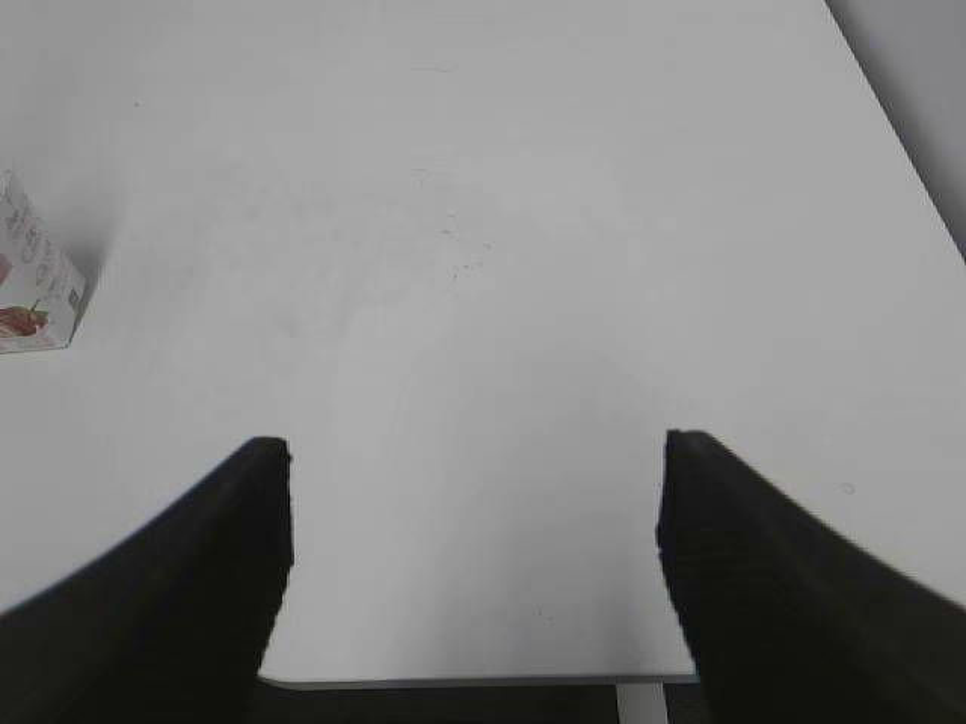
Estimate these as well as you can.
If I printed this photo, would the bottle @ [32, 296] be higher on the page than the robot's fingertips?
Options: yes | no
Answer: yes
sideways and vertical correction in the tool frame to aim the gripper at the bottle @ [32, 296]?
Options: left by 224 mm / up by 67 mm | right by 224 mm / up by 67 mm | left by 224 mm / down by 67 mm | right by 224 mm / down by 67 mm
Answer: left by 224 mm / down by 67 mm
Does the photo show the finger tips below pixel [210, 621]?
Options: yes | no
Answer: no
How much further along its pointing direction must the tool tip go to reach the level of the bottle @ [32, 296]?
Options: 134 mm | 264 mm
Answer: 264 mm
